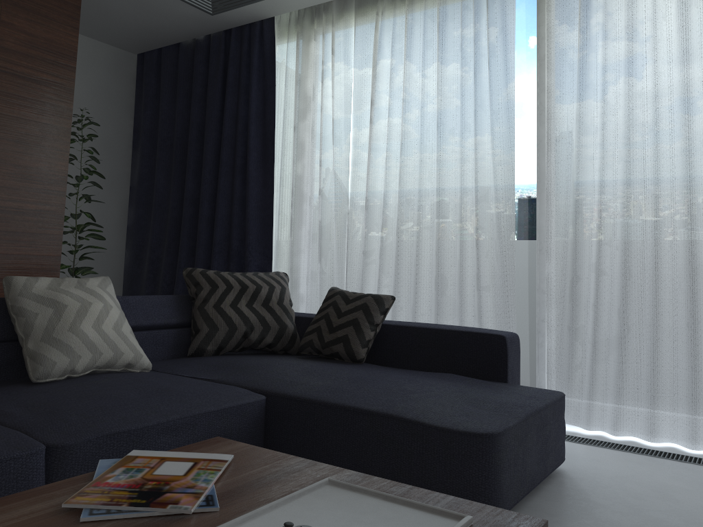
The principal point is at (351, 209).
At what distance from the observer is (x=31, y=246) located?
3392 millimetres

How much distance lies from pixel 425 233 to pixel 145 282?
247cm

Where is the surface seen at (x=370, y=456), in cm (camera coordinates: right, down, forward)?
(6, 81, 198)

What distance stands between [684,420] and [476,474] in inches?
58.7

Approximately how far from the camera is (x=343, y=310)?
2.98 meters

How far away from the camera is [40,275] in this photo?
11.3ft

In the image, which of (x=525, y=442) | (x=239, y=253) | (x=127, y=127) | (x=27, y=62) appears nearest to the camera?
(x=525, y=442)

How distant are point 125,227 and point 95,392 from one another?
3.29m

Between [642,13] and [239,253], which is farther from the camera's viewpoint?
[239,253]

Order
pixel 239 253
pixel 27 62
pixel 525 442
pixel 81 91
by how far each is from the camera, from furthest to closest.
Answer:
pixel 81 91 → pixel 239 253 → pixel 27 62 → pixel 525 442

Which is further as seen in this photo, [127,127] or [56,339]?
[127,127]

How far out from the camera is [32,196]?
3.41m

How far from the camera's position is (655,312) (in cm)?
283

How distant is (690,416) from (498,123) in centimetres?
173

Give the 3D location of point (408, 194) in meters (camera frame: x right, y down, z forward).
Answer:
(0.35, -0.09, 3.71)

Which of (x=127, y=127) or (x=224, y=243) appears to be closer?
(x=224, y=243)

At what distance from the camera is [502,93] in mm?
3457

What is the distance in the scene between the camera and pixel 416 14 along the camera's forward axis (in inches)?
150

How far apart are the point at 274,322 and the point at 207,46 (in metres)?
2.63

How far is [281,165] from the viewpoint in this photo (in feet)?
14.1

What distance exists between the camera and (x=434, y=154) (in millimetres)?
3689

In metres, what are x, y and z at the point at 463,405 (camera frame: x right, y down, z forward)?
(0.39, 0.68, 2.10)

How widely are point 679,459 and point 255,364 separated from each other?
185 cm
